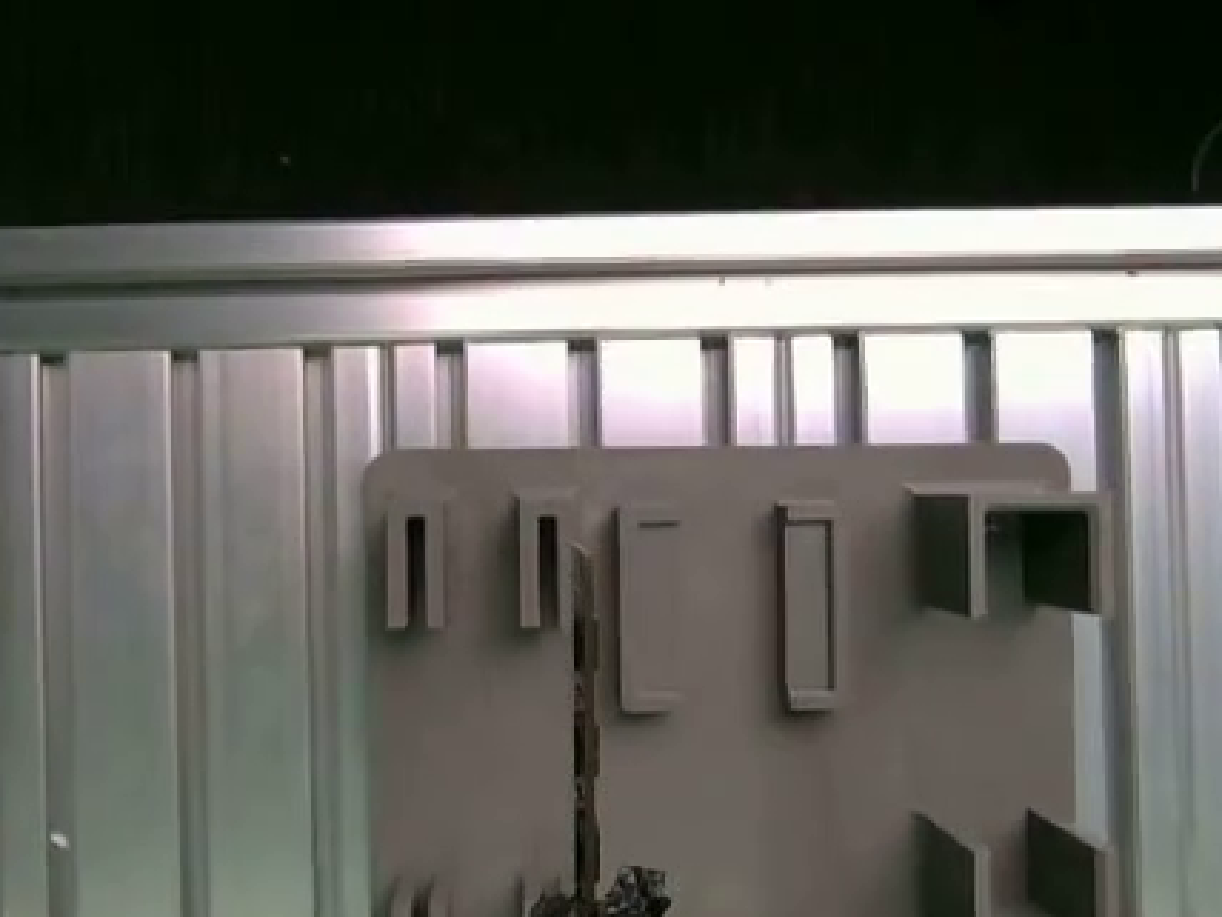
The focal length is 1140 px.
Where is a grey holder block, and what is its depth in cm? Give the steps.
Position in the image: (980, 532)
Edges: (915, 554), (1109, 545)
Size in the image = √((1109 − 915)² + (554 − 545)²) = 194 px
Real size ≈ 5.0 cm
Distance = focal length × real size / size in the image = 1140 × 5.0 / 194 = 29.4 cm
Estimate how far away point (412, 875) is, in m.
0.33
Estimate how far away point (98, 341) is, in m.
0.34
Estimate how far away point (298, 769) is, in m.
0.33
